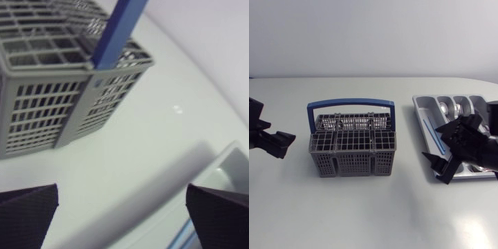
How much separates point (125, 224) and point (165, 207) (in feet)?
0.167

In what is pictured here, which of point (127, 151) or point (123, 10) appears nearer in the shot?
point (123, 10)

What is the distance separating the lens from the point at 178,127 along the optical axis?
391 millimetres

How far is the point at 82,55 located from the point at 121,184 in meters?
0.154

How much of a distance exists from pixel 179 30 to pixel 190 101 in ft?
1.071

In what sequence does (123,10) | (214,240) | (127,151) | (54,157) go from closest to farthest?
(214,240) → (123,10) → (54,157) → (127,151)

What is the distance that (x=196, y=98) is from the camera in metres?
0.503

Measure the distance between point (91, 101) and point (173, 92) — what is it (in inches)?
11.55

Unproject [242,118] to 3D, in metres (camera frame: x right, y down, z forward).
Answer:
(0.341, -0.019, 0.596)

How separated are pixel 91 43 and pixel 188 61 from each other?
509mm

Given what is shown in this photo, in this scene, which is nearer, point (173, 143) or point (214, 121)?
point (173, 143)

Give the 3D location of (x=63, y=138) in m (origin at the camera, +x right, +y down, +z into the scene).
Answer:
(-0.063, 0.014, 0.230)

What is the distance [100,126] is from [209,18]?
0.537 m

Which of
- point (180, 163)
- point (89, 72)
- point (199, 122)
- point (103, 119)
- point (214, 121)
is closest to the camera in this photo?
point (89, 72)

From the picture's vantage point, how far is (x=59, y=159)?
237 mm

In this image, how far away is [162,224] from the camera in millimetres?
246

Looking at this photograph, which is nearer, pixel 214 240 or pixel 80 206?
pixel 214 240

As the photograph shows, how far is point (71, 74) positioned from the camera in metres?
0.157

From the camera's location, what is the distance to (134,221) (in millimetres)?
233

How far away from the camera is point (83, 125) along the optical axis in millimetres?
237

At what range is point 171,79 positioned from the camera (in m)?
0.495

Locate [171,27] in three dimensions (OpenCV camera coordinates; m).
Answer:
(0.155, -0.322, 0.696)

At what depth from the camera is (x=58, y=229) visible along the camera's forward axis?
0.188 meters
